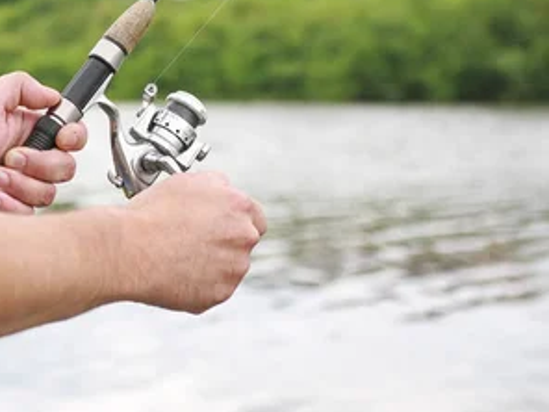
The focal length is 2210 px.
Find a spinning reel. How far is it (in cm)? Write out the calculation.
Pixel: (154, 140)
Opposite edges: (110, 173), (203, 104)
Apparent size = √((203 - 110)² + (173 - 104)²) = 116 px
Physical size ≈ 8.5 cm
Depth = focal length × physical size / apparent size = 2210 × 8.5 / 116 = 161.9 cm
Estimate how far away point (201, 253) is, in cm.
132.8
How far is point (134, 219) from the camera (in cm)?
130.3
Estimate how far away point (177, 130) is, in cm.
163.1
